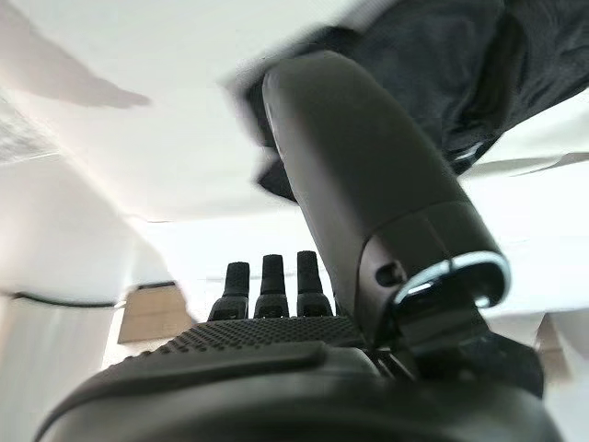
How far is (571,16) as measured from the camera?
0.803ft

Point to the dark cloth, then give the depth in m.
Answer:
[459,63], 0.273 m

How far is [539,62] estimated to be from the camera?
0.27m

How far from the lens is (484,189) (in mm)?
466

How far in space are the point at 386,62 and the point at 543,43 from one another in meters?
0.15

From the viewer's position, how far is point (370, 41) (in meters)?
0.25

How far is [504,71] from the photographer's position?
0.901 ft

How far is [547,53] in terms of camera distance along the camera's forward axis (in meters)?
0.27

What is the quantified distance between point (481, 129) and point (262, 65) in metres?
0.25

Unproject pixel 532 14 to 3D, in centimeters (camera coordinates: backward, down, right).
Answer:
(-24.6, -18.0, 21.6)

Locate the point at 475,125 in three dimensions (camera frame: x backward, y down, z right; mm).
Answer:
(-314, -101, 206)

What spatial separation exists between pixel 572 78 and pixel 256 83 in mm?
330

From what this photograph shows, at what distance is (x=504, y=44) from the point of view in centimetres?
26.4

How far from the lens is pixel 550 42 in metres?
0.26

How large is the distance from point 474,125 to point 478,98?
3.0cm
